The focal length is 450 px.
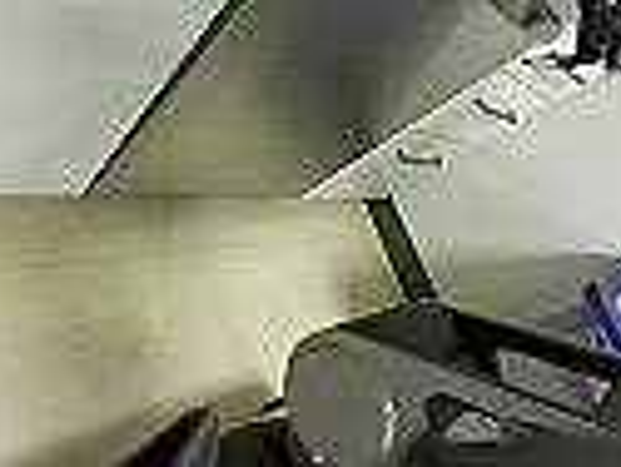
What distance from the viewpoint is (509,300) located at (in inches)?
56.43

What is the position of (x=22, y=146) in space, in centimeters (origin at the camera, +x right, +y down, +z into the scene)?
(-42.5, -12.9, 63.6)

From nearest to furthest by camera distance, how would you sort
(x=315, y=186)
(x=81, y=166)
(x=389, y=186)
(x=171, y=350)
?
(x=81, y=166)
(x=171, y=350)
(x=315, y=186)
(x=389, y=186)

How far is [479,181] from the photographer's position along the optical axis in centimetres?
145.3

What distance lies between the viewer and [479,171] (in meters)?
1.450

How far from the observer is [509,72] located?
99.1 cm

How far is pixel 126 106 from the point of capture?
633 mm

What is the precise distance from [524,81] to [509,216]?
1.524ft

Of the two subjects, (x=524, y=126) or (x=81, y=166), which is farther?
(x=524, y=126)

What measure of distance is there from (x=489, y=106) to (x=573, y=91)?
12.54 inches

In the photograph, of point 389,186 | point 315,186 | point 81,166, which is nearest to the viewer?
point 81,166

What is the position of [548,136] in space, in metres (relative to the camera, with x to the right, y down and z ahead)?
(0.667, -0.273, 1.319)

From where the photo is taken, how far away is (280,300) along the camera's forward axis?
121.1 cm

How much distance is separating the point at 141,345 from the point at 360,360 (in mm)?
643

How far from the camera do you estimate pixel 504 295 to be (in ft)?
4.723

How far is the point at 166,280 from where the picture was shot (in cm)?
98.4

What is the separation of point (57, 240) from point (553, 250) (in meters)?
1.288

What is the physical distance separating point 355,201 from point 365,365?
4.511 feet

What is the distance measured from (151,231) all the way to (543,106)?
1106 millimetres

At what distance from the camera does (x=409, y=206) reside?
1611 mm

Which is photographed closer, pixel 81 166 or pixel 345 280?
pixel 81 166

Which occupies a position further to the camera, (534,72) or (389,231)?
(389,231)

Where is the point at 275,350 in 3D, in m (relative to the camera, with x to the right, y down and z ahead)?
(-0.088, 0.293, 1.126)
